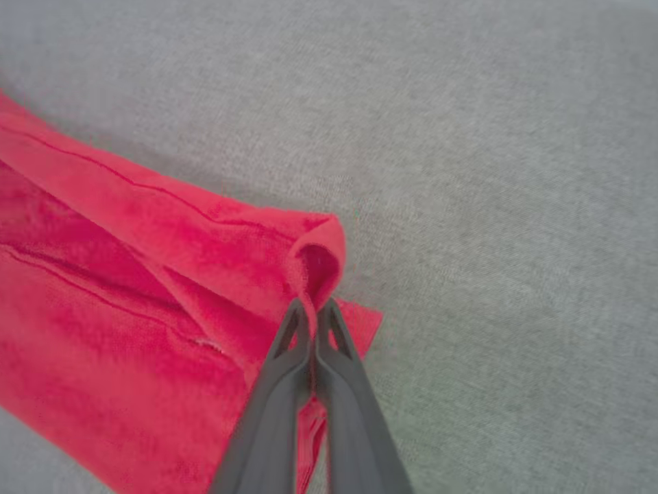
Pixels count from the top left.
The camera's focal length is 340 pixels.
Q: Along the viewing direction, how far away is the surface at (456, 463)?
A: 14.6 centimetres
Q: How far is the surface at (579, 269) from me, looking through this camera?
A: 16.4 centimetres
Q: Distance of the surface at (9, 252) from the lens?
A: 17.5 centimetres
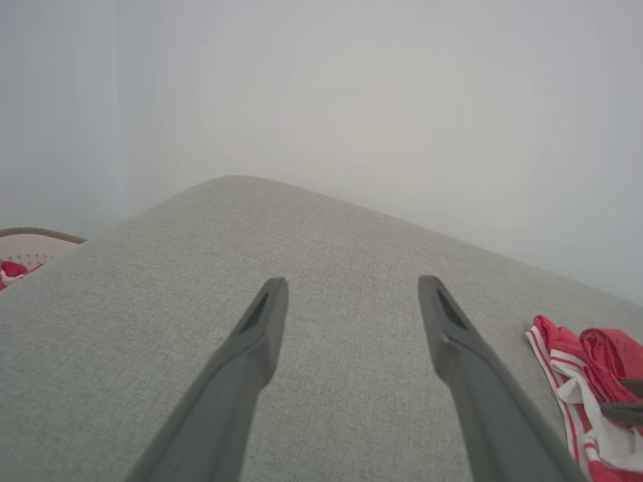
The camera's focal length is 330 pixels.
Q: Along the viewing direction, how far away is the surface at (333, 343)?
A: 27.5 centimetres
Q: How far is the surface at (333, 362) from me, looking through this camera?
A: 26.2 centimetres
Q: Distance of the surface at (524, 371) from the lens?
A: 27.6 centimetres
